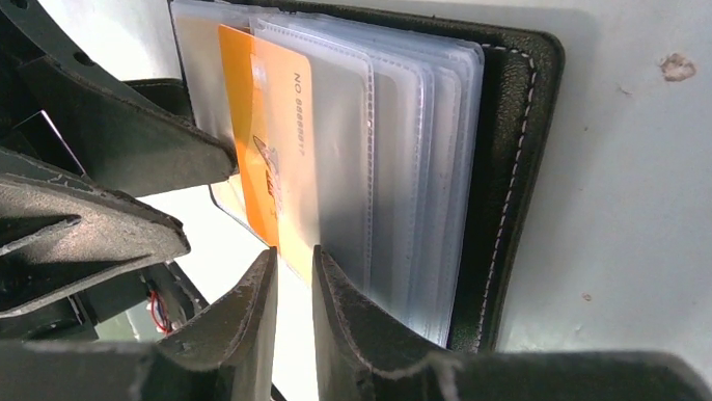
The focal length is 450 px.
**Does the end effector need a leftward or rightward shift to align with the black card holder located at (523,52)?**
right

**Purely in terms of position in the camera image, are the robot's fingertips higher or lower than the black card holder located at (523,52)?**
lower

